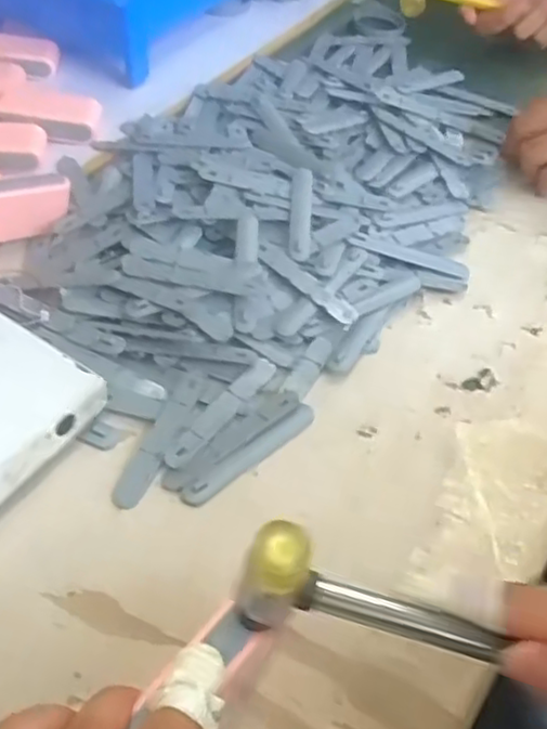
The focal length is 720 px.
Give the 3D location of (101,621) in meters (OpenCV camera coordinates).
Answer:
(-0.084, 0.124, 0.354)

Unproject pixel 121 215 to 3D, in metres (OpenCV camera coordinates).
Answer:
(-0.111, -0.109, 0.513)

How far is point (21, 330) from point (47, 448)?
0.08m

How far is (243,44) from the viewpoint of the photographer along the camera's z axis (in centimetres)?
76.4

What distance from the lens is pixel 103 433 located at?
0.42 meters

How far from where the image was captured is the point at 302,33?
0.74 meters

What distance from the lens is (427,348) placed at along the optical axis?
0.48 meters

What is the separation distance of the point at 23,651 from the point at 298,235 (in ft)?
1.02

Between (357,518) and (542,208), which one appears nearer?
(357,518)

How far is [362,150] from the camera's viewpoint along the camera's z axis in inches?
23.44

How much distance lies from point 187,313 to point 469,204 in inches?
10.05

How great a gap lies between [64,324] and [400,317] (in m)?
0.22

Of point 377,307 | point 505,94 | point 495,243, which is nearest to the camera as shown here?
point 377,307

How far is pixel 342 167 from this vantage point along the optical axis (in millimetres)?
571

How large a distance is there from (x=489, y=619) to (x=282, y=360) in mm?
212

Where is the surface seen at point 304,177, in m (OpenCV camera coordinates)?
(0.024, -0.143, 0.544)

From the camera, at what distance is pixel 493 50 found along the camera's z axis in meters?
0.72

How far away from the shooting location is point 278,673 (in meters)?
0.34

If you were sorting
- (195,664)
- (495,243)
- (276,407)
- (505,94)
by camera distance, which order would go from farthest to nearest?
(505,94), (495,243), (276,407), (195,664)

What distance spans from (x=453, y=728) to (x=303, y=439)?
16.2 centimetres

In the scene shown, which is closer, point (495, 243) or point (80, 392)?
point (80, 392)

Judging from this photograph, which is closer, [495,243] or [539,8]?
[495,243]

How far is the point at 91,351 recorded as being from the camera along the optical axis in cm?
44.1
